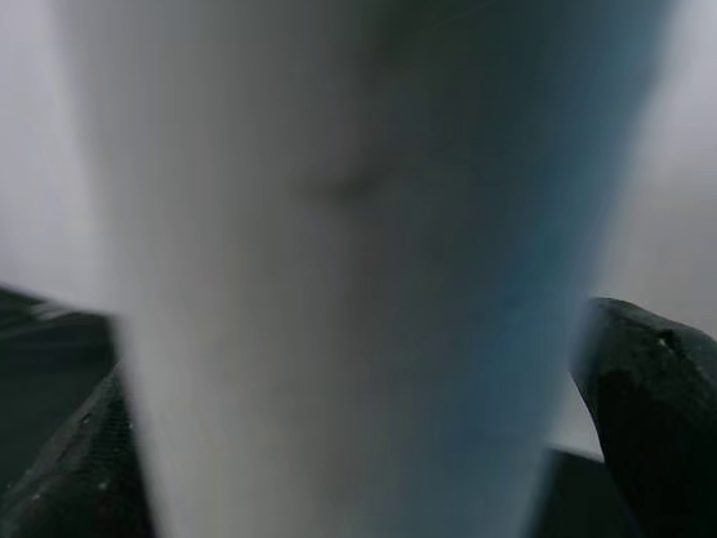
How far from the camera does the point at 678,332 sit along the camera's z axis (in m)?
0.071

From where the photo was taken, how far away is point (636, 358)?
72 mm

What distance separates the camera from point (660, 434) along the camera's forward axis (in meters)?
0.067

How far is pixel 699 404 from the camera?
6.2 cm

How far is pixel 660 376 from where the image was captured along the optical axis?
68 millimetres

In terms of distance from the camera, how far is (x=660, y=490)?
6.7cm

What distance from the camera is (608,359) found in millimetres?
77

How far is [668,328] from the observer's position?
0.236 ft
